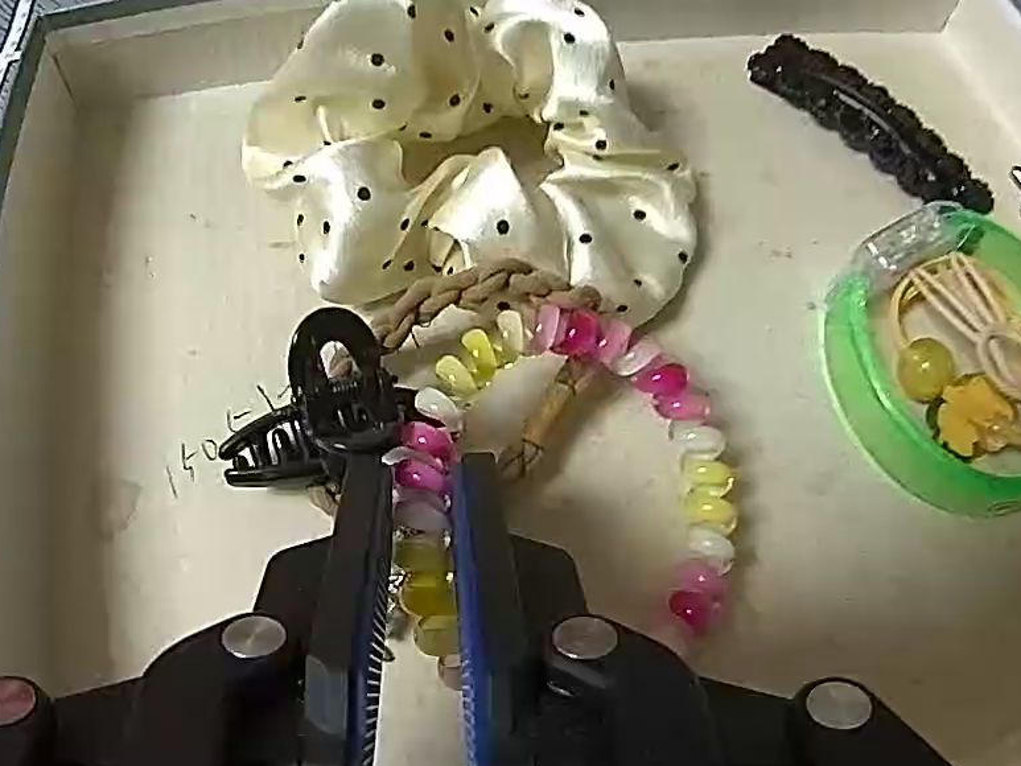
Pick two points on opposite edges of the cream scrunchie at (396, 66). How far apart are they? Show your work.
Actual size ≈ 9.5 cm
Edge pixels: (247, 124), (678, 153)
Apparent size = √((678 − 247)² + (153 − 124)²) = 432 px
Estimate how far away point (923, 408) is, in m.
0.15
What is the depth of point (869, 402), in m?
0.15
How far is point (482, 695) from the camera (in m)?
0.07
